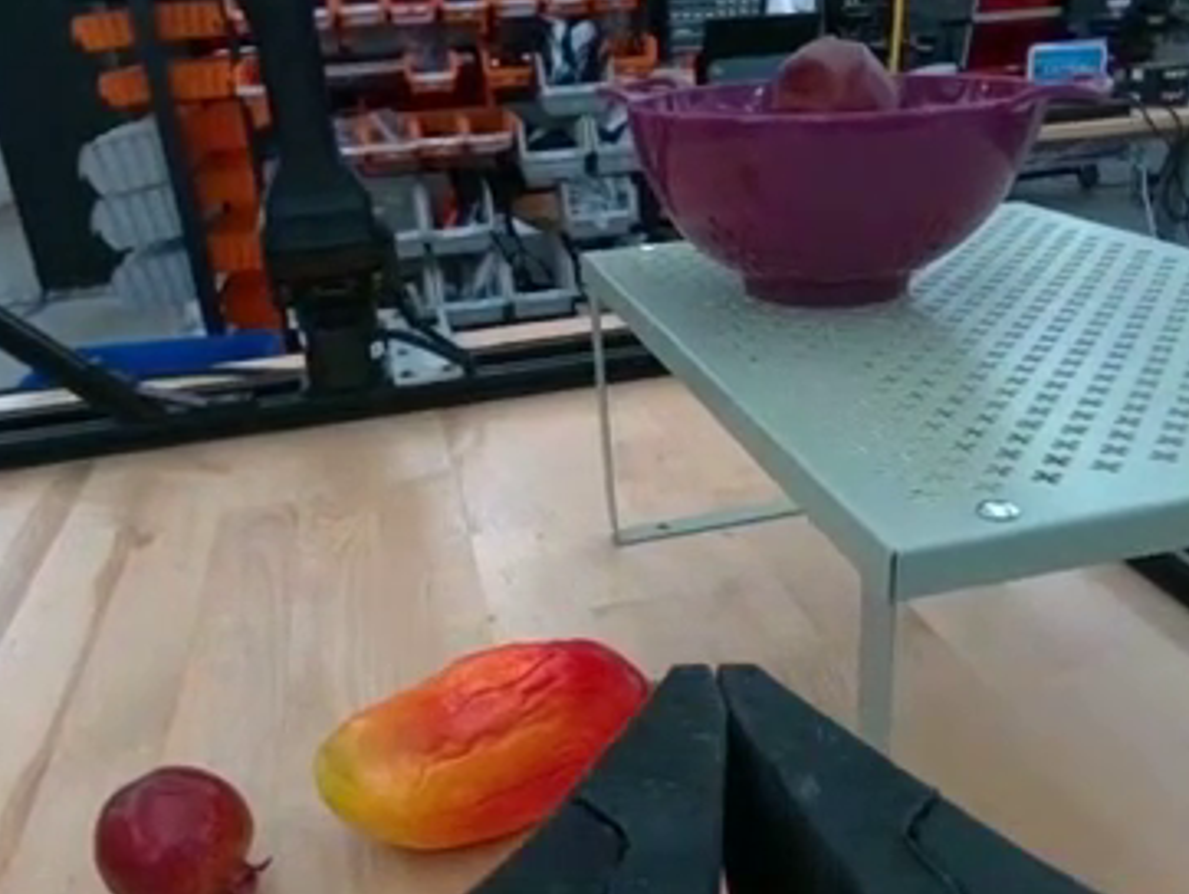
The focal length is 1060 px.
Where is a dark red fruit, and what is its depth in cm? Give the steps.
Location: (175, 820)
Edge pixels: (95, 860), (250, 829)
Size in the image = sqrt((250 - 95)**2 + (860 - 829)**2) = 158 px
True size ~ 4.8 cm
Depth = focal length * true size / size in the image = 1060 * 4.8 / 158 = 32.2 cm
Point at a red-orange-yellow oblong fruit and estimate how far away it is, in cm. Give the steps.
Location: (451, 764)
Edge pixels: (350, 820), (634, 668)
Size in the image = sqrt((634 - 350)**2 + (820 - 668)**2) = 322 px
True size ~ 11.2 cm
Depth = focal length * true size / size in the image = 1060 * 11.2 / 322 = 36.9 cm
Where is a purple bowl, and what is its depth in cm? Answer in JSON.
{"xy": [822, 202], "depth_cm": 34.7}
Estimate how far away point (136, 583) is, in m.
0.572
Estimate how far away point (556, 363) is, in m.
0.802
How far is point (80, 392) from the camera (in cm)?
72.1
